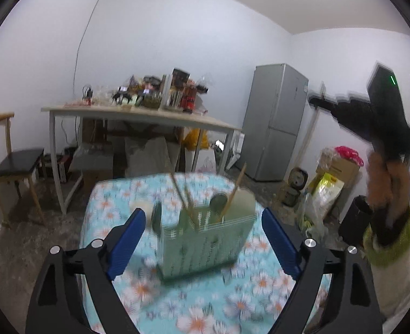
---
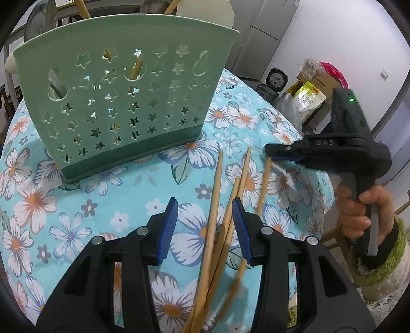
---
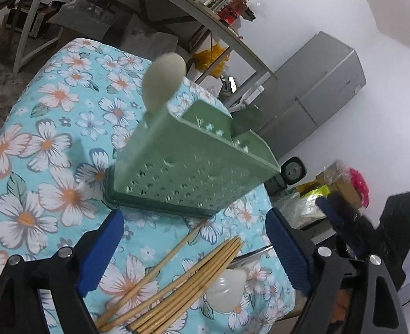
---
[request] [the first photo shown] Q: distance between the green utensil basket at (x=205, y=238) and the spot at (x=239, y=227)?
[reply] I get 6.8 centimeters.
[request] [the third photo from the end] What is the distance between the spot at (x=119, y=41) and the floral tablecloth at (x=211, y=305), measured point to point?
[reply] Close to 244.3 centimeters.
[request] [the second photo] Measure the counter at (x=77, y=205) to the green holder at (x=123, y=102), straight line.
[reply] Around 10.2 centimeters.
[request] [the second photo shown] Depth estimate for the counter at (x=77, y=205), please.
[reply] 10.5 centimeters, roughly.
